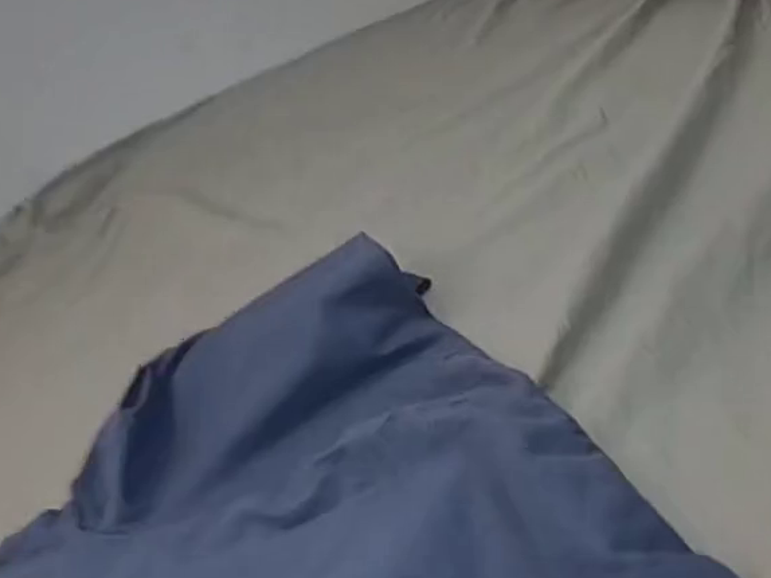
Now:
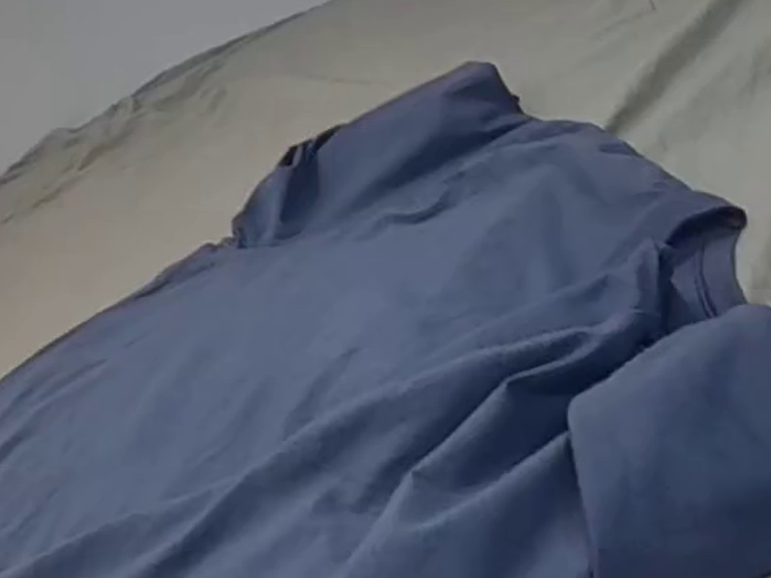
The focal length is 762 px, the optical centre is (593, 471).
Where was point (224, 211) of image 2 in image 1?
[72, 453]
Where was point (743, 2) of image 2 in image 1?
[721, 118]
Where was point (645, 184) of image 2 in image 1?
[597, 538]
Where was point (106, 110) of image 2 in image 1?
[8, 215]
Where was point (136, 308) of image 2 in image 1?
out of view
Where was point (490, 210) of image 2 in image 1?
[379, 536]
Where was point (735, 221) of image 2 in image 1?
out of view
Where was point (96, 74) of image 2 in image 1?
out of view
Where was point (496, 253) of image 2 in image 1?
out of view
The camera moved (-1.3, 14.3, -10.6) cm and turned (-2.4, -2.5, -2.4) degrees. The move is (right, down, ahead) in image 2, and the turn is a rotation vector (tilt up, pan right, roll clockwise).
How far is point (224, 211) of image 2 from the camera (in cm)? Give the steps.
Match in image 1: (72, 453)
Lens distortion: too large to triangulate
Estimated depth ~ 50.4 cm
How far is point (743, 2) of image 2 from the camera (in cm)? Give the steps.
Match in image 1: (721, 118)
Lens distortion: too large to triangulate
Estimated depth ~ 52.7 cm
